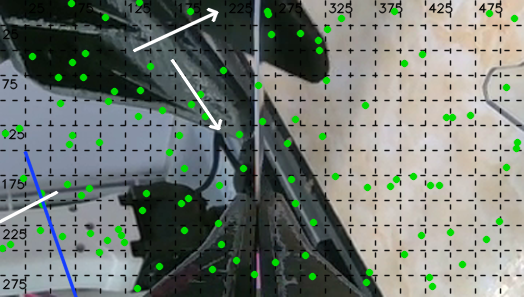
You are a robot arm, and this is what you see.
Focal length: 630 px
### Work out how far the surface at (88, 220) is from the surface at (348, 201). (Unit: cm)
approximately 20.4 centimetres

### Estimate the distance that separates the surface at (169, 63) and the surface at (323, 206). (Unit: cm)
approximately 39.2 centimetres

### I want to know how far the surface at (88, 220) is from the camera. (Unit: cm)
approximately 49.8 centimetres

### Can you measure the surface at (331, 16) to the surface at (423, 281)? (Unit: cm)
approximately 21.0 centimetres

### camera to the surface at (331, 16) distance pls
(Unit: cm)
approximately 48.6 centimetres

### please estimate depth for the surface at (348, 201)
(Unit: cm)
approximately 49.2 centimetres

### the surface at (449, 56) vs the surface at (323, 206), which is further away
the surface at (323, 206)

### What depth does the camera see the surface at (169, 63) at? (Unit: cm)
approximately 15.9 centimetres

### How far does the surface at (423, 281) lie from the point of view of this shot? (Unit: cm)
approximately 41.3 centimetres

